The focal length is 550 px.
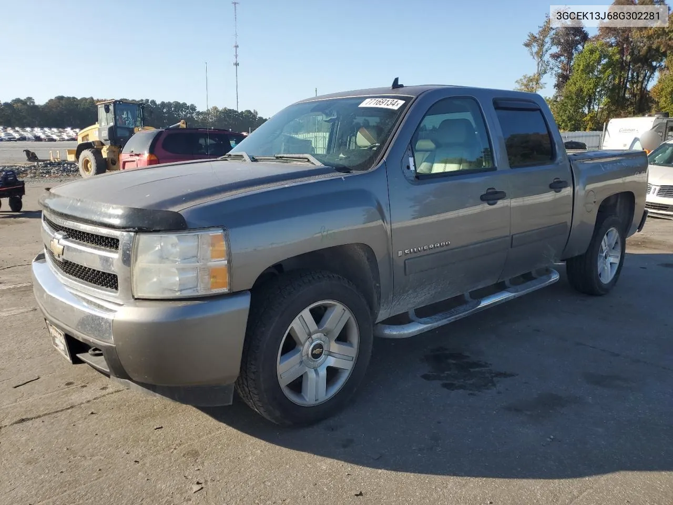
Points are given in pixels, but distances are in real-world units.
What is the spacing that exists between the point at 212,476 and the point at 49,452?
897mm

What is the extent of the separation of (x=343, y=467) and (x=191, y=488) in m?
0.72

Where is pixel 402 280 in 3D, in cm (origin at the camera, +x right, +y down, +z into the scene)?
(42, 18, 347)

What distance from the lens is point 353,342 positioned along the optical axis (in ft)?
10.6

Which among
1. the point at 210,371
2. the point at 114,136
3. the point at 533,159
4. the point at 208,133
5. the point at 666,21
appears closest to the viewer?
the point at 210,371

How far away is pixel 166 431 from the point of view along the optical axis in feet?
9.97

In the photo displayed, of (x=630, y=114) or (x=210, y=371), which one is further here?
(x=630, y=114)

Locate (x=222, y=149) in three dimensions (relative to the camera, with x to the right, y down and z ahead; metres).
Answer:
(-2.87, -2.59, 13.92)

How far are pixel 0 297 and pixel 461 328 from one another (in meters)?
4.54

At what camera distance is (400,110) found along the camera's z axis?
3.68 metres

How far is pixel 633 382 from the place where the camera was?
3.66 metres

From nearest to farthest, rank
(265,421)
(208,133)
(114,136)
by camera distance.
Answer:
(265,421) < (208,133) < (114,136)

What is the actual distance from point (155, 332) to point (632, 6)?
156 ft

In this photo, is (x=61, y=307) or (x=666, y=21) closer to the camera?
(x=61, y=307)

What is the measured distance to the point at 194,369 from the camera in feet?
8.50

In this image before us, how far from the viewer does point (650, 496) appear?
8.12 feet

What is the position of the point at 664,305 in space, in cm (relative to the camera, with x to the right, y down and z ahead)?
(319, 51, 537)

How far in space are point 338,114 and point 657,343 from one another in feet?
10.1

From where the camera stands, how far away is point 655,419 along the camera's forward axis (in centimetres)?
316

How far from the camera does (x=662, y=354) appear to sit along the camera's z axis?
4.14 meters

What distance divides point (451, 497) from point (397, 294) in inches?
52.0

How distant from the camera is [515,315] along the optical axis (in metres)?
5.04

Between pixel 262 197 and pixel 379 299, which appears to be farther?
pixel 379 299
